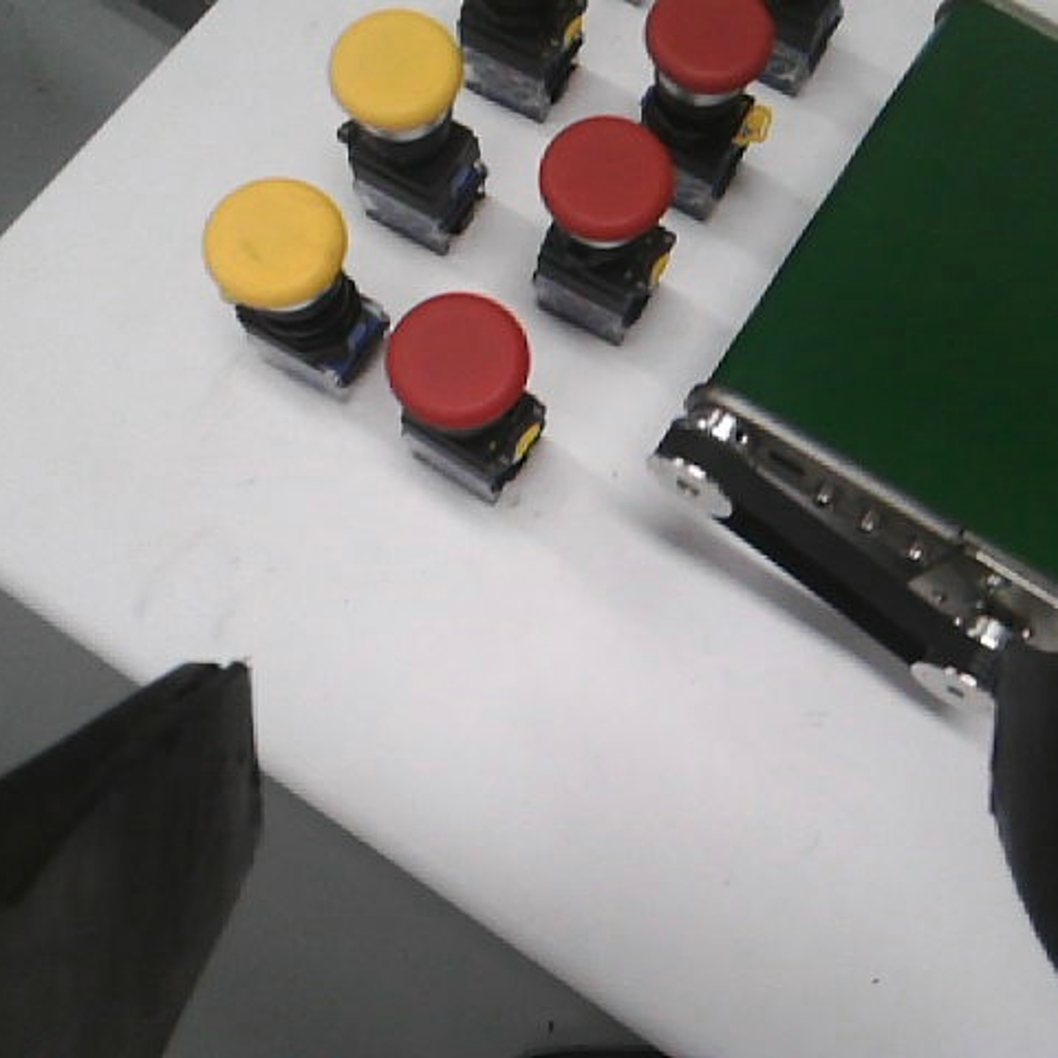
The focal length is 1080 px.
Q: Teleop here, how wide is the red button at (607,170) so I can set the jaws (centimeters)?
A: 3.7 cm
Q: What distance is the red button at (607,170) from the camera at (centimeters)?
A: 30.2 cm
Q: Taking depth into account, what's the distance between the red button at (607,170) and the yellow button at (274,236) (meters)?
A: 0.092 m
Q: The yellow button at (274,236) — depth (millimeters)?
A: 292 mm
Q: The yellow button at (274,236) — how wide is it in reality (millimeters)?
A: 37 mm
